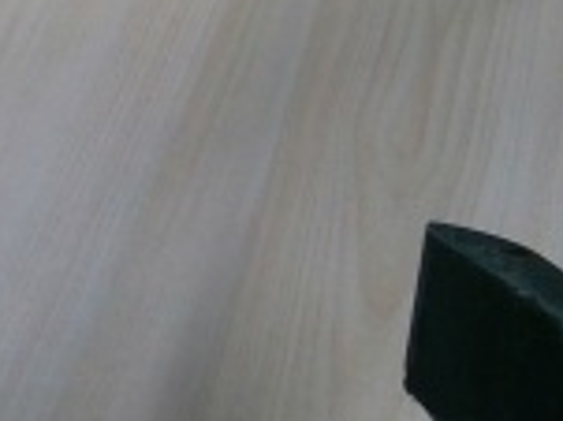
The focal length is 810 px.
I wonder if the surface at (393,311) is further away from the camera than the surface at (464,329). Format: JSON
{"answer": true}

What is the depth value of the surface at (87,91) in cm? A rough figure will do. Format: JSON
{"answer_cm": 24}

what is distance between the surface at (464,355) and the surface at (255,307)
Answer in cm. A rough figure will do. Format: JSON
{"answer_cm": 11}

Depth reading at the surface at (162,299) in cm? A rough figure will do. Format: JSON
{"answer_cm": 21}

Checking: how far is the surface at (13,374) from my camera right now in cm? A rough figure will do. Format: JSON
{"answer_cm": 19}

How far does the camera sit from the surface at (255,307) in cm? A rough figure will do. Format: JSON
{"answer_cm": 21}

